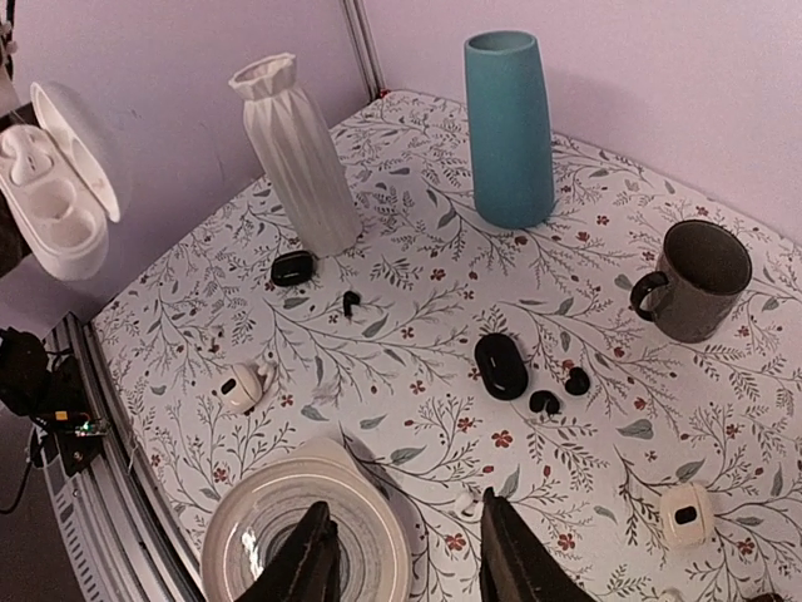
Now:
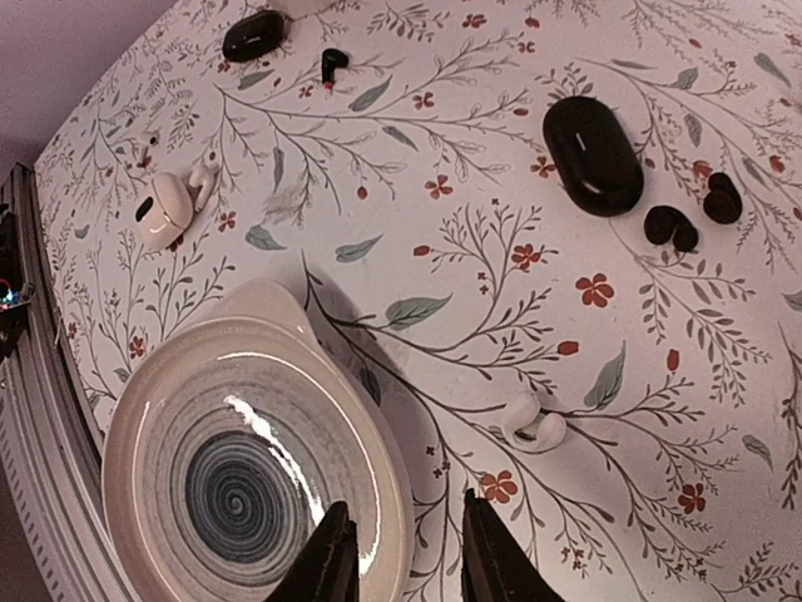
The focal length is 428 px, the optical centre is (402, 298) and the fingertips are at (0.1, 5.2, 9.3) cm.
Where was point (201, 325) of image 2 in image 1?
[283, 461]
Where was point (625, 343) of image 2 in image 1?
[519, 464]
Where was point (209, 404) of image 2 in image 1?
[284, 508]
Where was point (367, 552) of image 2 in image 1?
[388, 581]
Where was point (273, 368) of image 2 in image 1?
[328, 486]
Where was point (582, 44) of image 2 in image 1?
[502, 290]
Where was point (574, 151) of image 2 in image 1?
[489, 367]
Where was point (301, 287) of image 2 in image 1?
[340, 443]
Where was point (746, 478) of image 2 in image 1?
[599, 529]
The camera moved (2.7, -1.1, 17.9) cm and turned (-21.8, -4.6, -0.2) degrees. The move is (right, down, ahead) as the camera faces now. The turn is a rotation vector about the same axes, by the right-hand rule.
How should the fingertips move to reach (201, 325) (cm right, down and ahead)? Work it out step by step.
In image 1: (283, 461)
Lens distortion: noticeable, but triangulation still works here
With the camera's turn undone = (283, 461) rotated by (21.8, 4.6, 0.2) degrees = (326, 289)
Shift in x = 326 - 201 = 125 px
Pixels from centre = 326 - 402 = -76 px
Depth = (focal length × move right - pixels from centre × move ahead) / shift = (428 × 2.7 - (-76) × 17.9) / 125 = (1155.6 - (-1360.4)) / 125 = 2516 / 125 = 20.1 cm
Right of the camera ≈ -10.2 cm
Down from the camera ≈ 1.4 cm
Offset = (right, down, depth) - fingertips = (-10.2, 1.4, 20.1) - (0.1, 5.2, 9.3) = (-10.3, -3.8, 10.8) cm
Between the fingers? no
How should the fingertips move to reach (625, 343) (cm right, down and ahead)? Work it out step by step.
In image 1: (519, 464)
Lens distortion: too large to triangulate
Depth by eye ≈ 16.9 cm
Right of the camera ≈ 9.7 cm
Down from the camera ≈ 2.0 cm
Offset = (right, down, depth) - fingertips = (9.7, 2.0, 16.9) - (0.1, 5.2, 9.3) = (9.6, -3.2, 7.6) cm
Between the fingers? no
